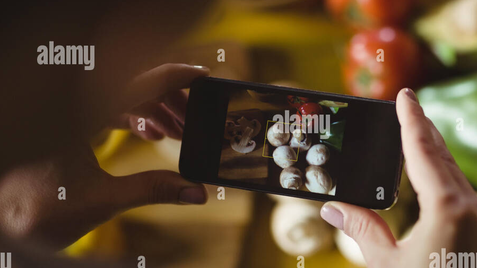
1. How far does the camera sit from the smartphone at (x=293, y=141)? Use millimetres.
Estimated at 395 millimetres.
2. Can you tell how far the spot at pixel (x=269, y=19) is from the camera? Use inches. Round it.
That's 25 inches.
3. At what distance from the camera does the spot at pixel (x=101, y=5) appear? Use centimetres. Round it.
Roughly 33 centimetres.
